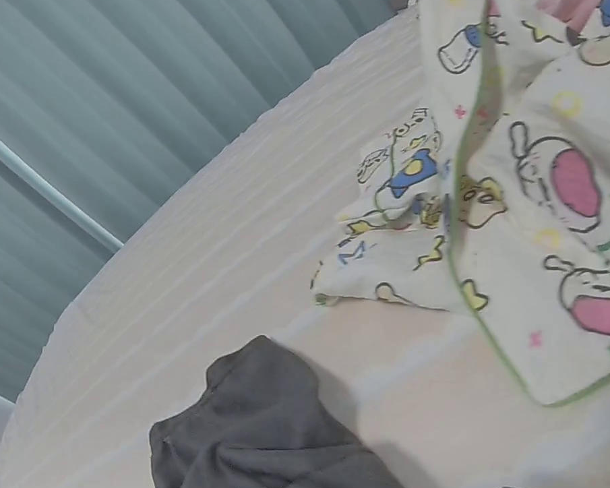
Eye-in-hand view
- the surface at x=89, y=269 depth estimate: 149.7cm.
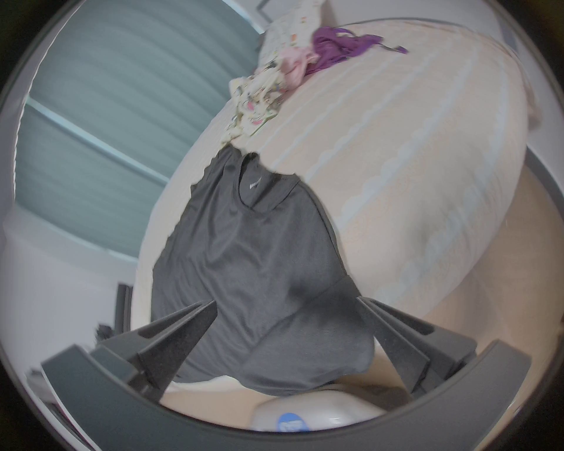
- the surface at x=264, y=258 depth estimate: 17.5cm.
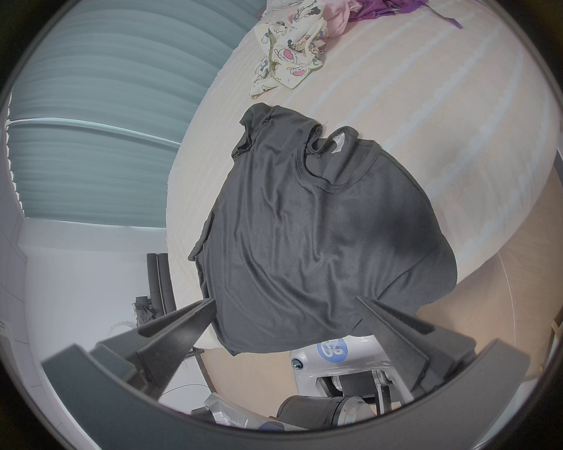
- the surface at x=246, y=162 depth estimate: 33.8cm.
